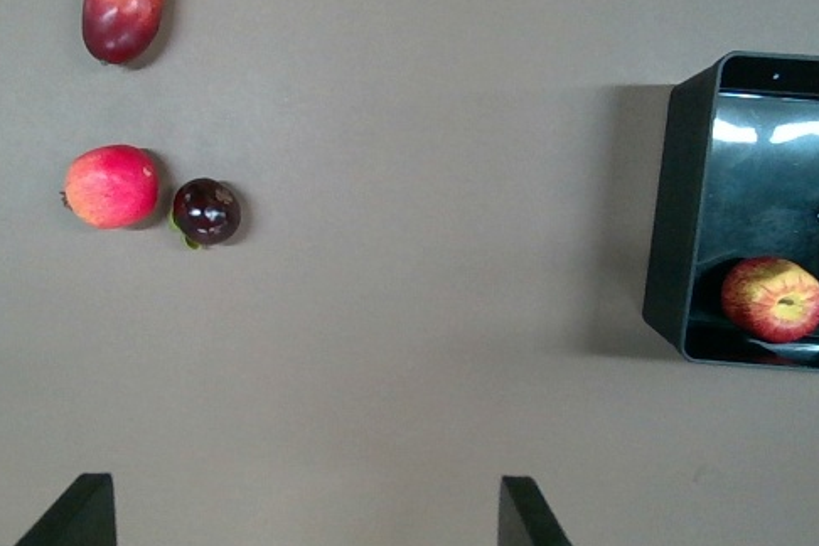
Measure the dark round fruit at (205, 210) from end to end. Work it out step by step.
True size ≈ 6.0 cm
Edge pixels: (182, 187), (230, 235)
Size in the image = √((230 - 182)² + (235 - 187)²) = 68 px
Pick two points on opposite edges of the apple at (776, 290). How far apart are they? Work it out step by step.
True size ≈ 6.7 cm
Edge pixels: (755, 334), (791, 261)
Size in the image = √((791 - 755)² + (334 - 261)²) = 81 px
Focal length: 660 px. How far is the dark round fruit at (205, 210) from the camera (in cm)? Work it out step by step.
Depth = focal length · true size / size in the image = 660 · 6.0 / 68 = 58.2 cm
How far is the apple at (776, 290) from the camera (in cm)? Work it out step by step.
Depth = focal length · true size / size in the image = 660 · 6.7 / 81 = 54.6 cm
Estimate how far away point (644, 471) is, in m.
0.63
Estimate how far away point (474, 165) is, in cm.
60.4
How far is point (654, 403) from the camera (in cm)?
62.2
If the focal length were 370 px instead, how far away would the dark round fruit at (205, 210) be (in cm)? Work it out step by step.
Depth = focal length · true size / size in the image = 370 · 6.0 / 68 = 32.6 cm
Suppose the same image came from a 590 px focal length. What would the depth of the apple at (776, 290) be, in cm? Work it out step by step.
Depth = focal length · true size / size in the image = 590 · 6.7 / 81 = 48.8 cm
